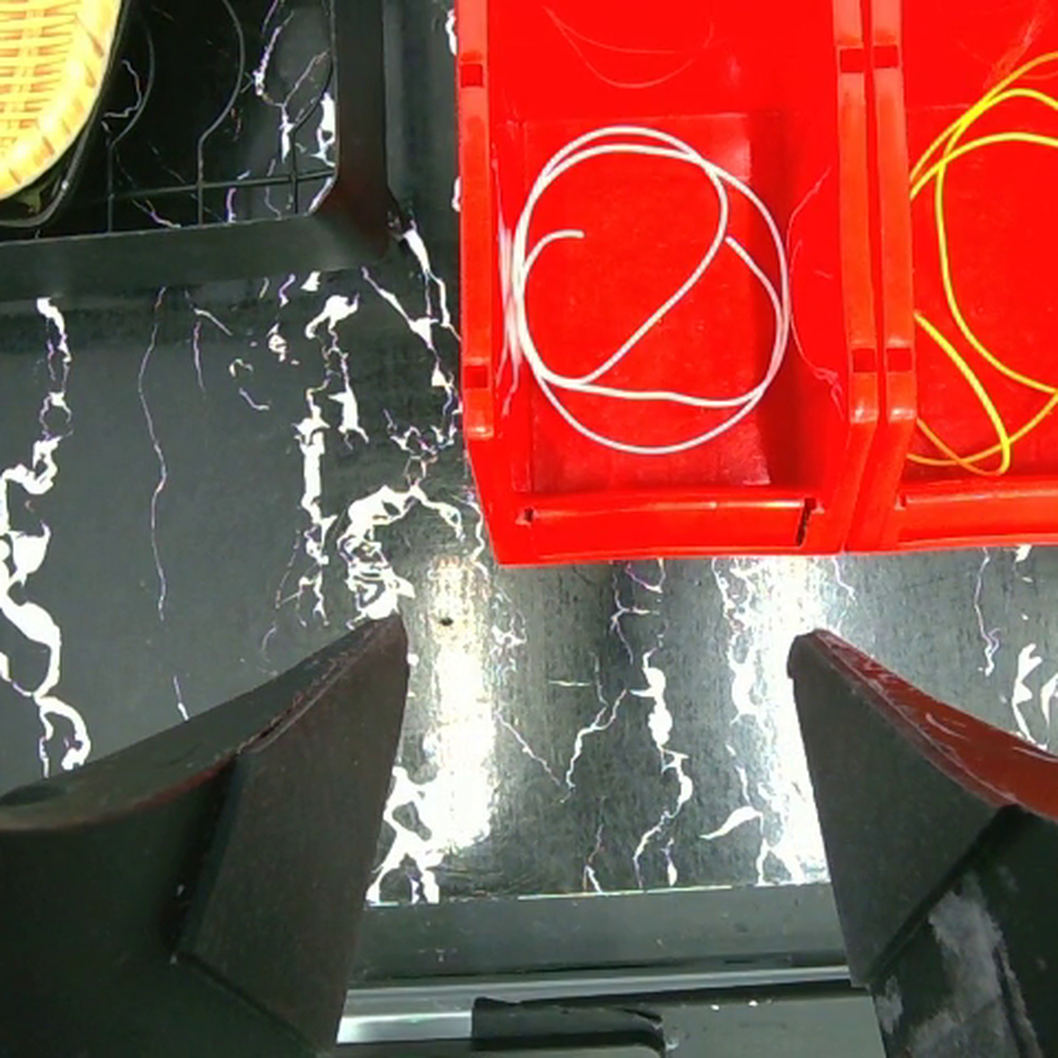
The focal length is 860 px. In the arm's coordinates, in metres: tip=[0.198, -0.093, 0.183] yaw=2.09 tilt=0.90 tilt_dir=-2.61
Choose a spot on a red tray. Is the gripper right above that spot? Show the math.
Red tray: at (757, 87)
Where the gripper would land: (612, 603)
Gap right in the picture ≈ 0.049 m
Gap up in the picture ≈ 0.184 m
Picture right, in the arm's axes = (cos(yaw), sin(yaw)) = (cos(2.09), sin(2.09)) = (-0.496, 0.868)
Picture up, in the arm's axes = (-sin(yaw), cos(yaw)) = (-0.868, -0.496)
Move = gap right × picture right + gap up × picture up = 0.049 × (-0.496, 0.868) + 0.184 × (-0.868, -0.496) = (-0.184, -0.049) m
Goal = tip + move = (0.198, -0.093) + (-0.184, -0.049) = (0.014, -0.142) m
Distance to move = √((-0.184)² + (-0.049)²) = 0.190 m
Lined up (within 0.02 m)? 0.190 ≥ 0.02, so no
